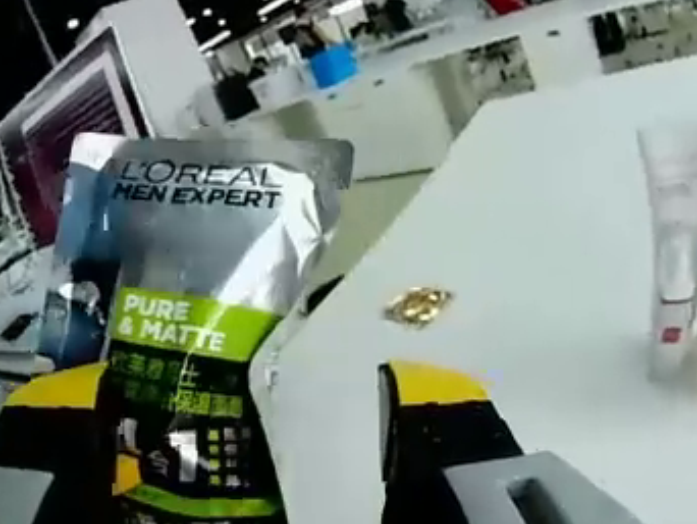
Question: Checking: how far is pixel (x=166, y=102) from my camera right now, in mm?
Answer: About 3833 mm

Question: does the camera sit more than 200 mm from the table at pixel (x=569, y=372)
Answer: Yes

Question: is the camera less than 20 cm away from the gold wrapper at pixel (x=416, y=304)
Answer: No

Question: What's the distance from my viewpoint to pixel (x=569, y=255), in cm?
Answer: About 44.9 cm

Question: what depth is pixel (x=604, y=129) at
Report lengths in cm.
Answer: About 65.4 cm

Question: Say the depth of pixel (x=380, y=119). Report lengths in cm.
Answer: About 290.8 cm

